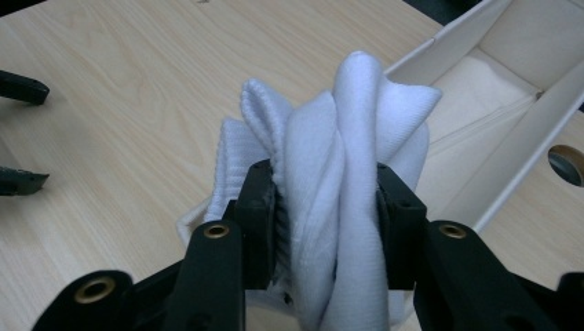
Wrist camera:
Question: Give a pixel on the bunched white cloth, and its distance along the optical axis in centimetres. Not visible? Then just say "none".
Answer: (338, 171), 9 centimetres

Question: Find a side wall. Give the pixel, then the depth in centimetres. Not visible? Then just say "none".
Answer: (522, 44), 33 centimetres

